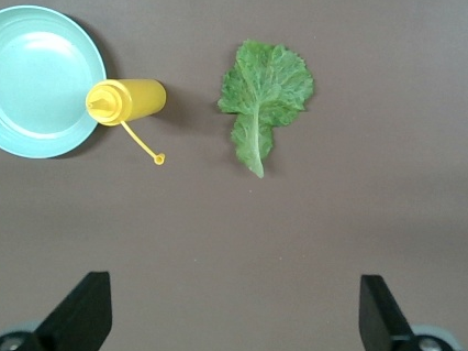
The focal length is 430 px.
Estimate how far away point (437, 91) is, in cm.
56.1
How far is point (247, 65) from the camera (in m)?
0.543
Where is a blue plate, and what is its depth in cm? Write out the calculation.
Location: (29, 67)
Endpoints: (16, 154), (43, 8)
Size in the image = √((43 − 16)² + (154 − 8)²) = 148 px
Actual size ≈ 19.7 cm
Distance from the camera = focal length × actual size / size in the image = 430 × 19.7 / 148 = 57.2 cm
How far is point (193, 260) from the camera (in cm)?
60.4
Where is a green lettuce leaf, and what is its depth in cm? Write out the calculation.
Location: (268, 86)
Endpoints: (233, 141), (289, 49)
Size in the image = √((289 − 233)² + (141 − 49)²) = 108 px
Actual size ≈ 14.1 cm
Distance from the camera = focal length × actual size / size in the image = 430 × 14.1 / 108 = 56.1 cm
